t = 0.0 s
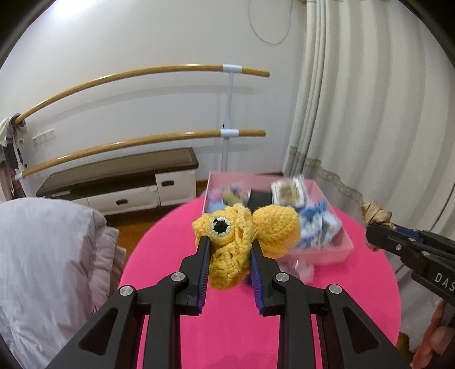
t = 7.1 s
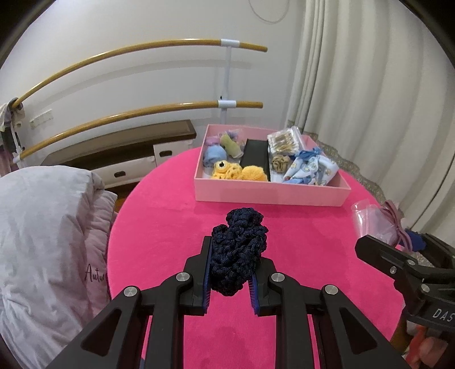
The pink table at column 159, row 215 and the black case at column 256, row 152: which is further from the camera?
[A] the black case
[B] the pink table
A
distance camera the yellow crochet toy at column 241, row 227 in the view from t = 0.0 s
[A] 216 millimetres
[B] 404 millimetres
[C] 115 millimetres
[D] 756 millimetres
C
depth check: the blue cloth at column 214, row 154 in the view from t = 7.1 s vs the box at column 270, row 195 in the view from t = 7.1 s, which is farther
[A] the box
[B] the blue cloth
B
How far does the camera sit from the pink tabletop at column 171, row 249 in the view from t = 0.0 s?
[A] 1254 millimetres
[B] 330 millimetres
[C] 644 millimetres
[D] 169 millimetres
B
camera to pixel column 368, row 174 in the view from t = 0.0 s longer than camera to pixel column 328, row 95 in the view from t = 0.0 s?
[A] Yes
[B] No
B
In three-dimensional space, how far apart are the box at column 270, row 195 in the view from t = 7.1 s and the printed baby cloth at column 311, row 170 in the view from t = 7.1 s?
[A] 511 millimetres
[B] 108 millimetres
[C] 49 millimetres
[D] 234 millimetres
B
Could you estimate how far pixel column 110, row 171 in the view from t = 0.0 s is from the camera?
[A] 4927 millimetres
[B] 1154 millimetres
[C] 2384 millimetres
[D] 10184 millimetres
B
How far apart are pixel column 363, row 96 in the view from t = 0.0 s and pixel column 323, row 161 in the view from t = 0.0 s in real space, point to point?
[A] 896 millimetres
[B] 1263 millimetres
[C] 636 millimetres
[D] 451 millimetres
C
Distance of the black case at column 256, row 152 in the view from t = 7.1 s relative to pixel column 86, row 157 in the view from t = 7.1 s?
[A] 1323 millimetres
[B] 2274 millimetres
A
